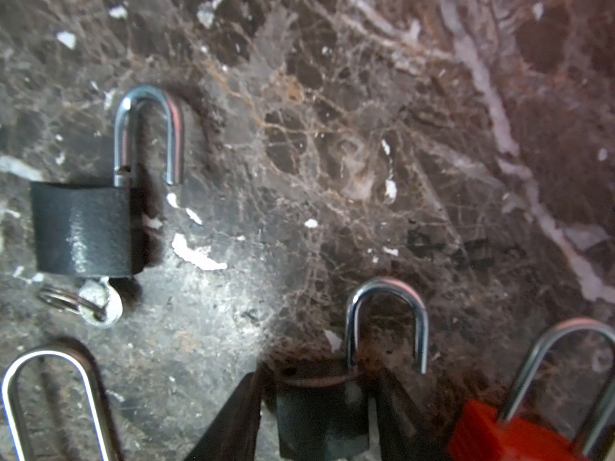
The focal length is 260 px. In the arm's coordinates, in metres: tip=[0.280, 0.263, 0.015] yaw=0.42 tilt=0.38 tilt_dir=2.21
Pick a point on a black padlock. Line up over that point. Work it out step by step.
Black padlock: pixel (320, 391)
Going straight down, the gripper lands at: (313, 385)
Offset right in the image ≈ 0.003 m
Offset up in the image ≈ 0.004 m
Image right, in the arm's axes = (cos(yaw), sin(yaw)) = (cos(0.42), sin(0.42)) = (0.913, 0.408)
Image up, in the arm's axes = (-sin(yaw), cos(yaw)) = (-0.408, 0.913)
Move = offset right × image right + offset up × image up = 0.003 × (0.913, 0.408) + 0.004 × (-0.408, 0.913) = (0.001, 0.005) m
New position = tip + move = (0.280, 0.263) + (0.001, 0.005) = (0.281, 0.268) m
Length of the move = √(0.001² + 0.005²) = 0.005 m
Lined up already (within 0.02 m)? 0.005 < 0.02, so yes
